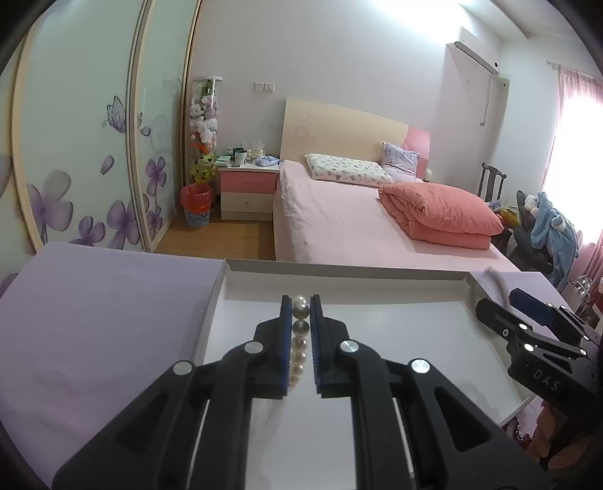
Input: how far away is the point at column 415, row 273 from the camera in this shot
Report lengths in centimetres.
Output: The depth is 25.9 cm.
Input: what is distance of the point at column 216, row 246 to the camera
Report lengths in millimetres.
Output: The camera is 1531 mm from the point at column 216, row 246.
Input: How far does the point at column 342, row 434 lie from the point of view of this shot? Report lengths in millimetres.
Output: It's roughly 123 mm from the lens.
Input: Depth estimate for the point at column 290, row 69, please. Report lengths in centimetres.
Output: 152.2 cm, roughly.
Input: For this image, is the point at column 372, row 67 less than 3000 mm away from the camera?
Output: Yes
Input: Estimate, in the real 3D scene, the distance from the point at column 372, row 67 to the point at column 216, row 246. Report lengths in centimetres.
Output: Estimated: 201.9 cm.
